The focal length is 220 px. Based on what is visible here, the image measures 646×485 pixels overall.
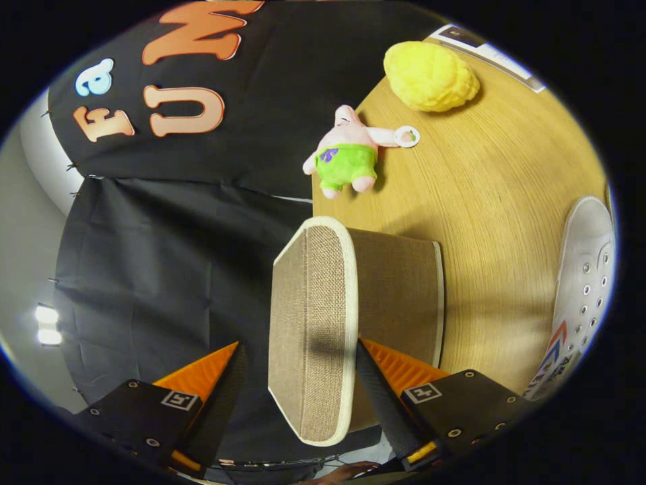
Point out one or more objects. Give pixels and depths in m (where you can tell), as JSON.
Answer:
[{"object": "lid", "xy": [313, 330]}, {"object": "tabletop", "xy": [500, 222]}, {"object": "storage box", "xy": [399, 296], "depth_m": 0.213}, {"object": "white shoe", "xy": [584, 283]}]

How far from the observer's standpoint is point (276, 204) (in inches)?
43.01

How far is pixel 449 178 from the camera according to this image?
280mm

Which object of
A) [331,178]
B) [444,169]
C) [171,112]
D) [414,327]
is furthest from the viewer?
[171,112]

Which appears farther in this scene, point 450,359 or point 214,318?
point 214,318

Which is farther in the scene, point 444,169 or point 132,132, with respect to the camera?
point 132,132

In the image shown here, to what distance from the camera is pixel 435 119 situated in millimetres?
289

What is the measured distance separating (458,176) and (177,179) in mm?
1194

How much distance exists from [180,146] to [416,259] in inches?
39.38

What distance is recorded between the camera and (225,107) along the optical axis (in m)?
0.572

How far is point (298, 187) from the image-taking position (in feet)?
3.643

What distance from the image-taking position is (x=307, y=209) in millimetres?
1168

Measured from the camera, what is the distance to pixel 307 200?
1.181 m

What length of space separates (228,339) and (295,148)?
96.2 cm

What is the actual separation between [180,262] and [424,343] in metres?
0.963

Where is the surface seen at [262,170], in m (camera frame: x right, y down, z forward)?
(-0.279, -0.392, 0.966)

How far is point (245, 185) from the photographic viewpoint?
105.8 cm

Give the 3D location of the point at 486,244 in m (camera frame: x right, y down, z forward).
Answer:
(0.205, 0.000, 0.221)
